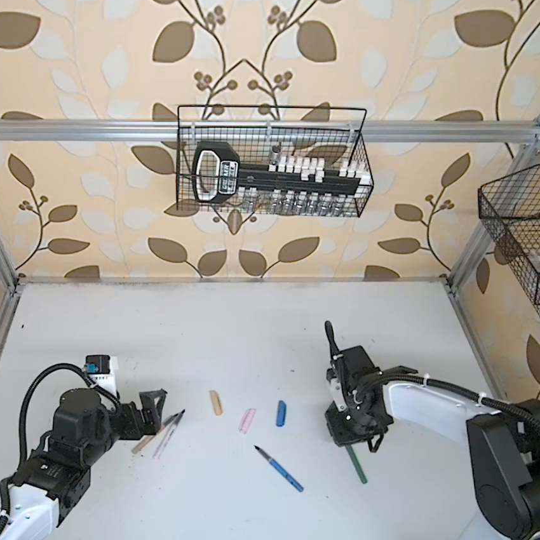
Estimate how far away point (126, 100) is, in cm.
90.6
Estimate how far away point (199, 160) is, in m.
0.825
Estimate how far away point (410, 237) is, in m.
1.155
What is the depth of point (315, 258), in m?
1.209
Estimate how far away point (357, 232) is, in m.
1.142
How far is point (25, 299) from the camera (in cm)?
120.7
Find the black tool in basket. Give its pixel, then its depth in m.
(219, 172), 0.845 m
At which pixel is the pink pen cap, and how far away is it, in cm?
(248, 417), 96.6 cm
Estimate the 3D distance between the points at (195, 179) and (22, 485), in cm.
58.3
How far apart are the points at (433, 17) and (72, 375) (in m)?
0.847
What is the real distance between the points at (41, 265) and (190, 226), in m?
0.415
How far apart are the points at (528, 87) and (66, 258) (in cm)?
105.1
